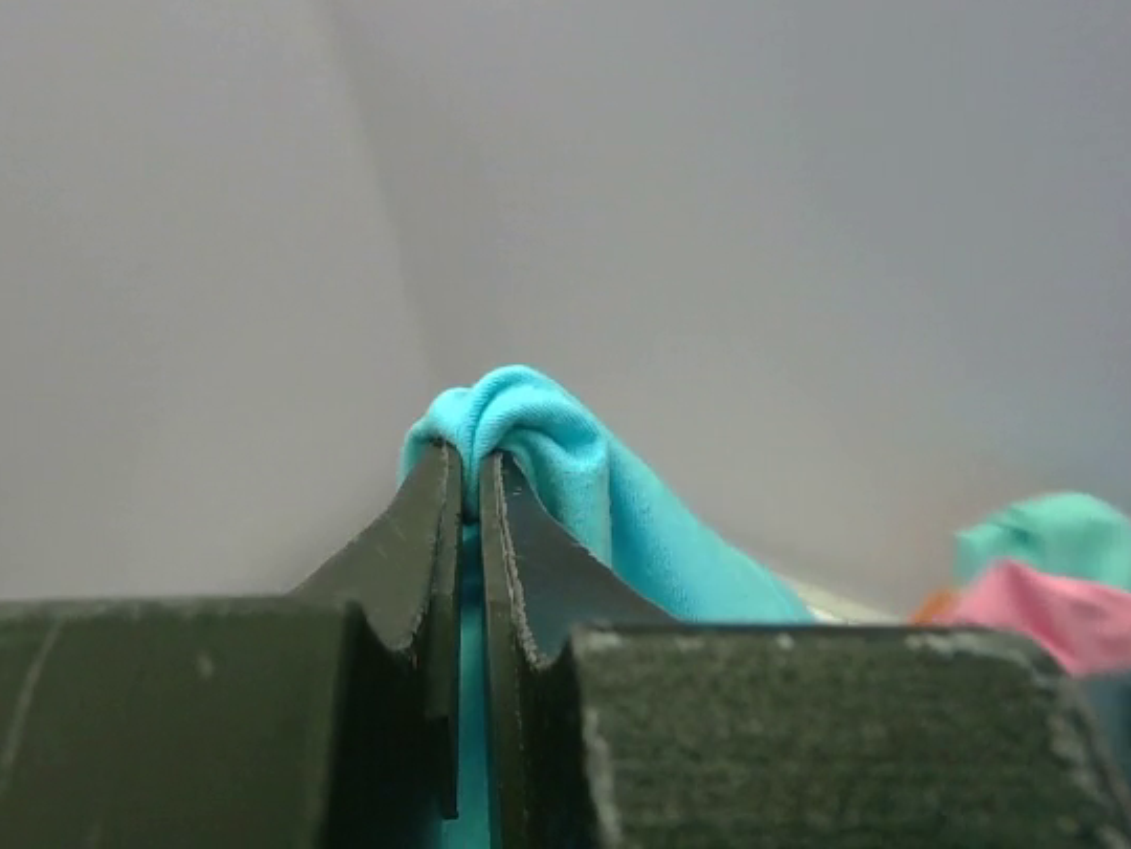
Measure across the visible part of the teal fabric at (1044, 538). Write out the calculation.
Physical size ≈ 5.5 cm
Opposite edges: (1044, 571), (1045, 495)
Size in the image = √((1045 − 1044)² + (571 − 495)²) = 76 px
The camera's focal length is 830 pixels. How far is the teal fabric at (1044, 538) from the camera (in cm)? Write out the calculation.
Distance from the camera = focal length × physical size / size in the image = 830 × 5.5 / 76 = 60.1 cm
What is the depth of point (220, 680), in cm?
3.2
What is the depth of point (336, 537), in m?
1.05
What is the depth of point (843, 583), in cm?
83.7
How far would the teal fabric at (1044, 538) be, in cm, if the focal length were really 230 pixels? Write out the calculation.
Distance from the camera = focal length × physical size / size in the image = 230 × 5.5 / 76 = 16.6 cm
